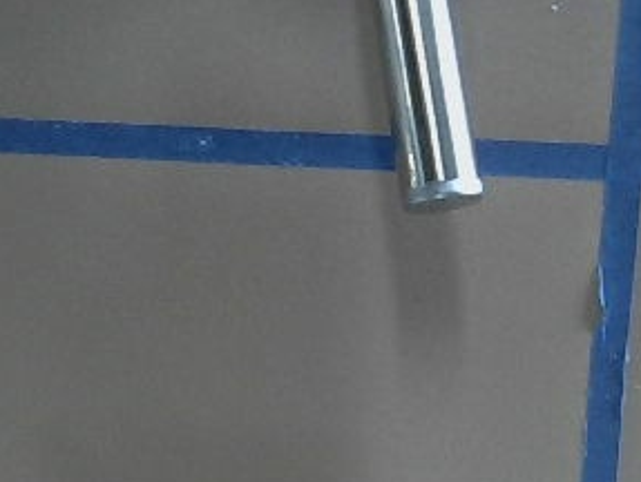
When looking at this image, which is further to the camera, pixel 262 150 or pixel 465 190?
pixel 262 150

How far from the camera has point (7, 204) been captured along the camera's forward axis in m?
0.31

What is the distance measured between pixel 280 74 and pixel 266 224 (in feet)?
0.14

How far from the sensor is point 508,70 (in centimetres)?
29.2

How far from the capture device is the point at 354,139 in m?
0.30

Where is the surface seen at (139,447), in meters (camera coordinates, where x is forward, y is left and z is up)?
(0.301, 0.053, -0.061)

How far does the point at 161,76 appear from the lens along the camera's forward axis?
30.3 centimetres

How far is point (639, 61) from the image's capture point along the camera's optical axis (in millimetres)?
288

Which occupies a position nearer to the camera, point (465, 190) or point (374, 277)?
point (465, 190)

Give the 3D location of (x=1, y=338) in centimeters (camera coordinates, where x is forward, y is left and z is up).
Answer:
(30.6, 9.4, -2.9)

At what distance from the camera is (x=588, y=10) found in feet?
0.95

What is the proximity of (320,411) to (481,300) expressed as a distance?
56 millimetres

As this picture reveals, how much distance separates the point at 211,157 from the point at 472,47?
3.13 inches

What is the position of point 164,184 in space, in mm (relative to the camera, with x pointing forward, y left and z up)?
(302, 45, 16)

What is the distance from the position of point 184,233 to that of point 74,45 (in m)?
0.06

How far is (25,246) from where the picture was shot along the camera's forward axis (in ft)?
1.00

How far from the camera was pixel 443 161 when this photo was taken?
23.6 centimetres

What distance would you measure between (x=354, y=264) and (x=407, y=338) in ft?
0.09

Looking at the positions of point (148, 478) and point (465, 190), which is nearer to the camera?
point (465, 190)

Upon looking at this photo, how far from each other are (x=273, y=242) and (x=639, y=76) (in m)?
0.11

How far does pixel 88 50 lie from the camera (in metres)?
0.30
